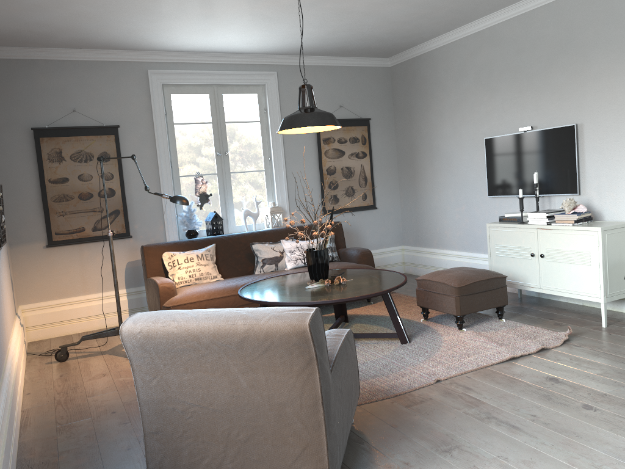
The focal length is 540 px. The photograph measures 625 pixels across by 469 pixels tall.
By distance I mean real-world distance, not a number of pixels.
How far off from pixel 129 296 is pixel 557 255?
4.05 metres

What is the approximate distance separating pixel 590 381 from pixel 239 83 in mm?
4514

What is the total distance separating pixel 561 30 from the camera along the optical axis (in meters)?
4.67

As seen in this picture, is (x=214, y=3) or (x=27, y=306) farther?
(x=27, y=306)

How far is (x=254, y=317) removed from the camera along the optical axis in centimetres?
201

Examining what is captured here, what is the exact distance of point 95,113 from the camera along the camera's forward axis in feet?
17.6

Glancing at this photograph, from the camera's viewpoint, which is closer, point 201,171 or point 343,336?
point 343,336

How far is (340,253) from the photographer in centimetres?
579

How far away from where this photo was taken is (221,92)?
5.96 meters

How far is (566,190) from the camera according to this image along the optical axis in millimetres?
4756

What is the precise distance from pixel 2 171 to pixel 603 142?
5.29 meters

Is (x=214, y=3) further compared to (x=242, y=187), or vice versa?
(x=242, y=187)

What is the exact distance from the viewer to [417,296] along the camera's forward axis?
459cm

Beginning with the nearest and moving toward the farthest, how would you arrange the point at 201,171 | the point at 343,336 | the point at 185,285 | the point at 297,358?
the point at 297,358
the point at 343,336
the point at 185,285
the point at 201,171

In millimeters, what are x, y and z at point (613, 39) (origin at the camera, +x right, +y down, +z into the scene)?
(2372, -1508, 4262)

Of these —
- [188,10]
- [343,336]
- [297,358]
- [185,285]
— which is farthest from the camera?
[185,285]

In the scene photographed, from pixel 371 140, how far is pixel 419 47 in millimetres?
1219

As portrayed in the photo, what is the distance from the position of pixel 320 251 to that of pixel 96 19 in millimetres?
2634

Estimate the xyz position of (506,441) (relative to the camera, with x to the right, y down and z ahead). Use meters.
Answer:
(0.89, 0.97, 2.50)

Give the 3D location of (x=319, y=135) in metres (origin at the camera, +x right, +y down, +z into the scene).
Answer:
(0.08, -1.13, 6.43)

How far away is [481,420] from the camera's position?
2.73 metres

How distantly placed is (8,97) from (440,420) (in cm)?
469

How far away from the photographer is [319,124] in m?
3.86
